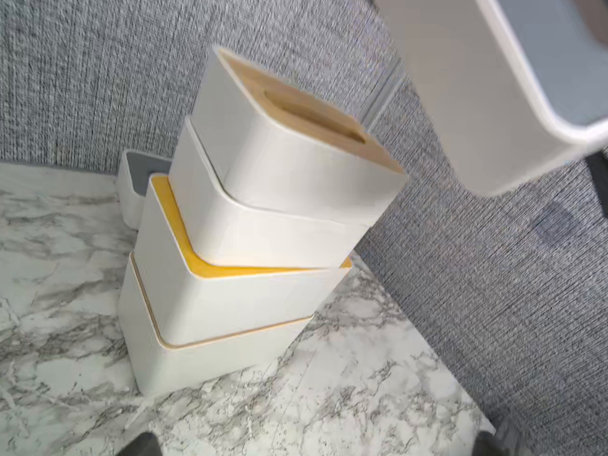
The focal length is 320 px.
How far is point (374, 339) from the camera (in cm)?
64.5
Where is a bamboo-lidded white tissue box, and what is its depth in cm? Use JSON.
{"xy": [294, 156], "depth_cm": 21.9}
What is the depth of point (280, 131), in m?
0.202
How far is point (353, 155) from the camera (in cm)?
24.6
